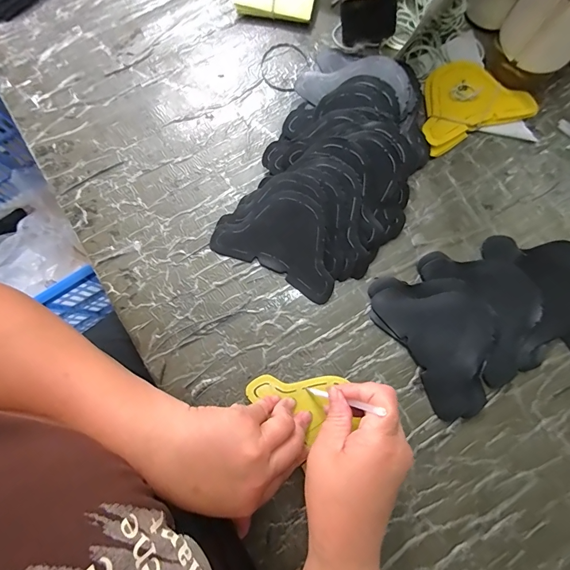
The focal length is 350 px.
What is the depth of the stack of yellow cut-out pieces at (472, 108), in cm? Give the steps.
Edges: (426, 140), (530, 94)
Actual size ≈ 13.0 cm
Size in the image = √((530 - 426)² + (140 - 94)²) = 114 px
Distance = focal length × actual size / size in the image = 350 × 13.0 / 114 = 39.9 cm
